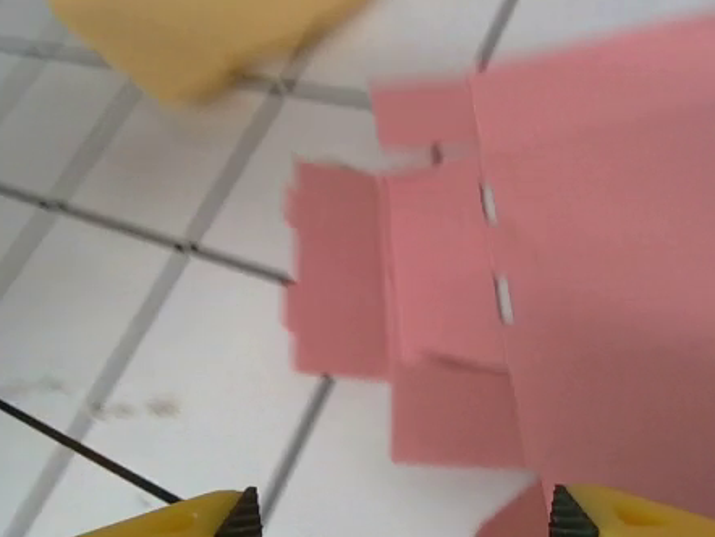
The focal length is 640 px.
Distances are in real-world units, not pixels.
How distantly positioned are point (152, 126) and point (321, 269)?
15.8cm

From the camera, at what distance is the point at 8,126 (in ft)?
1.343

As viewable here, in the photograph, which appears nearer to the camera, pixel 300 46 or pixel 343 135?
pixel 343 135

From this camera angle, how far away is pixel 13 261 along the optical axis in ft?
1.142

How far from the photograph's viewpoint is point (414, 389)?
0.784ft

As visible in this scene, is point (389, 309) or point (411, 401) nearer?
point (411, 401)

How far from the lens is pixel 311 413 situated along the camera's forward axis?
0.249 meters

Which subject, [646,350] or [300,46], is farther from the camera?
[300,46]

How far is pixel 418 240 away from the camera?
270 millimetres

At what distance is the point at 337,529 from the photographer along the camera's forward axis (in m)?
0.224

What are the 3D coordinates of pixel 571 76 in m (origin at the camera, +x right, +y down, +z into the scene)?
(0.096, -0.086, 0.284)

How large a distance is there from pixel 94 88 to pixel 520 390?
31.8cm

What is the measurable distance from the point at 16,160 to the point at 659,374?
0.366 metres

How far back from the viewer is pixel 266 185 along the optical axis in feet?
1.031

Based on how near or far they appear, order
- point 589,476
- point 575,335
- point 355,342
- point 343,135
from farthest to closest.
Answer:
1. point 343,135
2. point 355,342
3. point 575,335
4. point 589,476

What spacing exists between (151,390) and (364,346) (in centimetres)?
9.8

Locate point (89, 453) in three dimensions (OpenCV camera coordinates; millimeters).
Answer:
(-114, 79, 274)

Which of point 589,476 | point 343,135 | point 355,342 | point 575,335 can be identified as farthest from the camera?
point 343,135

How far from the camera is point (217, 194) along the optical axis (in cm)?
32.2

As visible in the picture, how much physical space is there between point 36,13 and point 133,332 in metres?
0.294

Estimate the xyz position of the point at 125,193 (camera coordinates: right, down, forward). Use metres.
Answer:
(-0.122, -0.040, 0.345)

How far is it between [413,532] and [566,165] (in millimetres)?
157

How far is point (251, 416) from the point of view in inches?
10.11
